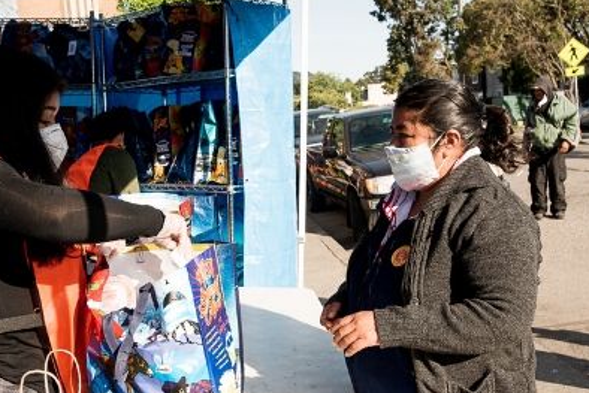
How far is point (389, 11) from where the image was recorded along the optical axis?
45050 millimetres

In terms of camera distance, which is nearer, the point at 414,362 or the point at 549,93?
the point at 414,362

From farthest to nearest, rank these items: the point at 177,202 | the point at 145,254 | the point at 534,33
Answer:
the point at 534,33 → the point at 177,202 → the point at 145,254

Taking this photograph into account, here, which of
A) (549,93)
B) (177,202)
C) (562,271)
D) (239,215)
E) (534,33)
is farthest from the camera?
(534,33)

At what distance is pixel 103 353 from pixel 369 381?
0.82 meters

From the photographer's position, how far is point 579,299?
6548mm

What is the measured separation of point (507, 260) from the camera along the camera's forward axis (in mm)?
1714

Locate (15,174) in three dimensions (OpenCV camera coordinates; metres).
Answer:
(-0.68, -0.06, 1.63)

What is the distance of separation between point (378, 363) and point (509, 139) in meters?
0.99

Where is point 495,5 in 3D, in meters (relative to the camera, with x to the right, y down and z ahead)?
(8.33, -7.94, 30.00)

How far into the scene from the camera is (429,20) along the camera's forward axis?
4401cm

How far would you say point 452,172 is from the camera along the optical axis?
1.90m

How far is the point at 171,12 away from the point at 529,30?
2791 cm

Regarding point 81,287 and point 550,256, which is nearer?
point 81,287

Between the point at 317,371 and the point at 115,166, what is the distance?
257cm

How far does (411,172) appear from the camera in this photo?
6.52 ft

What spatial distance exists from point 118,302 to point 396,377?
81 centimetres

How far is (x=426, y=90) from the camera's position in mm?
2013

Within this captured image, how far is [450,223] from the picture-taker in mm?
1780

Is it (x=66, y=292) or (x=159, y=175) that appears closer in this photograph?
(x=66, y=292)

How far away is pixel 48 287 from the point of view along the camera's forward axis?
1.78 metres

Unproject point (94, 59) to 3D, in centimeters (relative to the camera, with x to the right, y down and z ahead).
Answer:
(-171, -117, 585)

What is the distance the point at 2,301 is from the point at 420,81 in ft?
4.41
